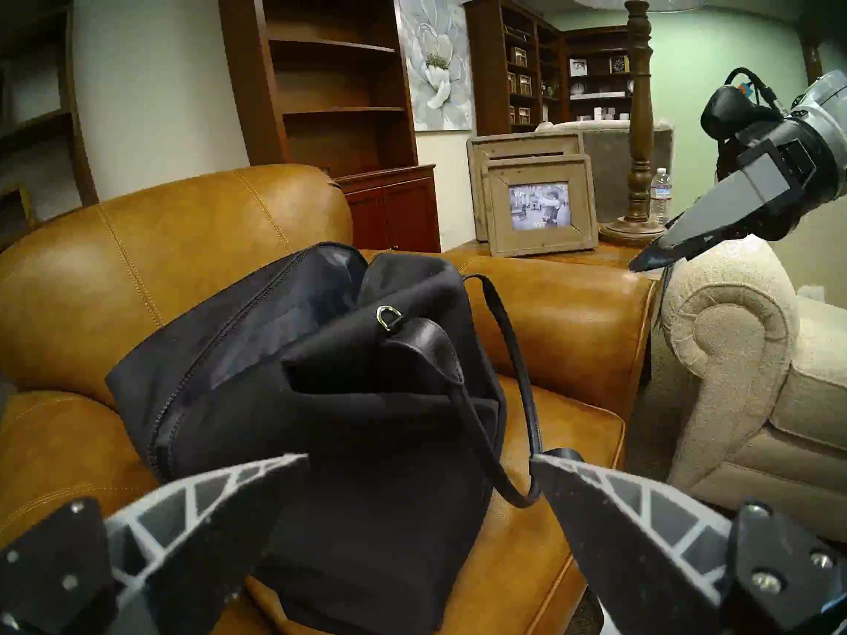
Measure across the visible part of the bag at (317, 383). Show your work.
Physical size: about 33.9 cm
Endpoints: (228, 287), (470, 549)
Size in pixels = sqrt((470 - 228)^2 + (549 - 287)^2) = 357 px
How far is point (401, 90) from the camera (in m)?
1.875
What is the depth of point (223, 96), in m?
1.415
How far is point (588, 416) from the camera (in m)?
0.553
